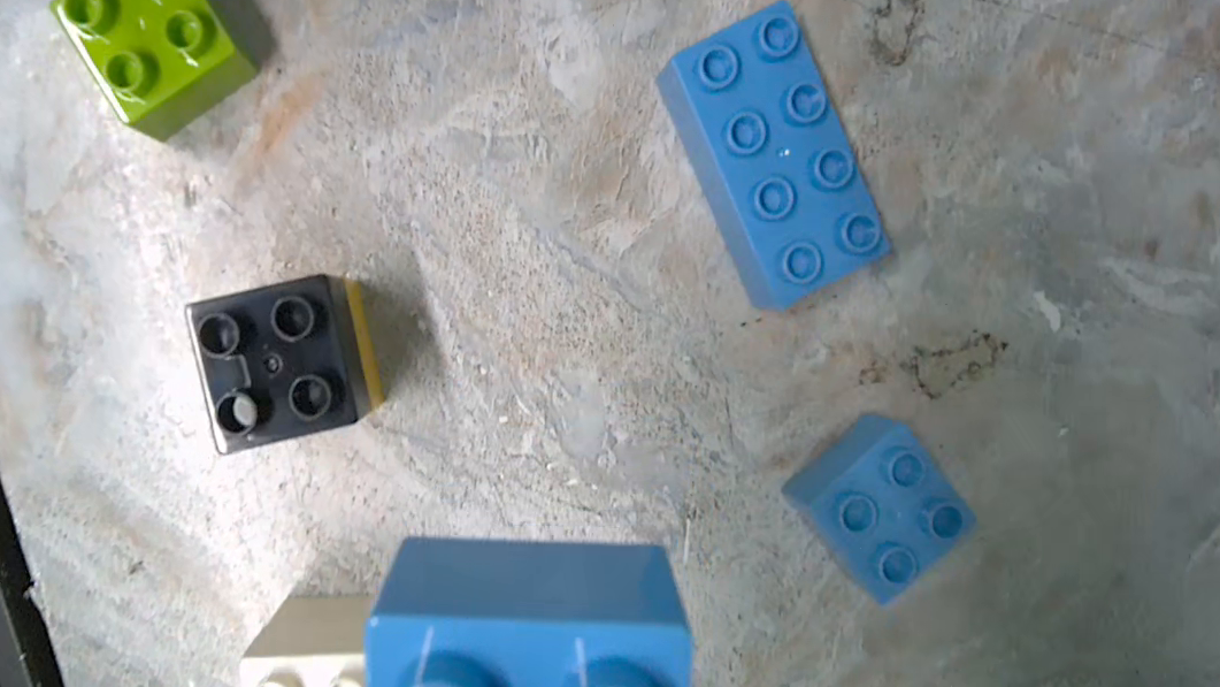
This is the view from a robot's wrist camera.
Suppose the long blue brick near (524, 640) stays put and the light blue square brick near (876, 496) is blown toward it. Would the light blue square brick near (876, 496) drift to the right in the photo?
no

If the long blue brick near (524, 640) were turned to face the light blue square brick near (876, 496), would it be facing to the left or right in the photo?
right

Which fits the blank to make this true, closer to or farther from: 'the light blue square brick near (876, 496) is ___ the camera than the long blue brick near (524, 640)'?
farther from

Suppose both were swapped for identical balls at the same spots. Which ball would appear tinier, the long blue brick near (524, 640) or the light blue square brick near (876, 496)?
the light blue square brick

